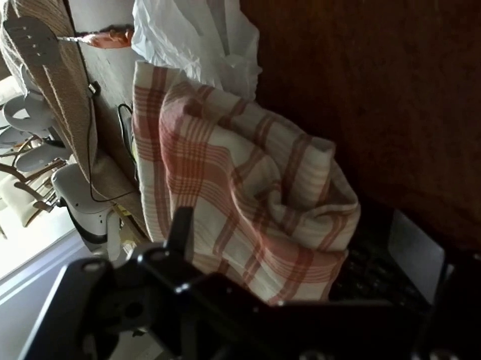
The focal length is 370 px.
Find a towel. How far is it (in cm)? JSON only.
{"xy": [230, 161], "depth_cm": 22.1}
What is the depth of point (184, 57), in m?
0.272
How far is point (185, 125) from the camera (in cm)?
21.8
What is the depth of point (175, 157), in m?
0.243
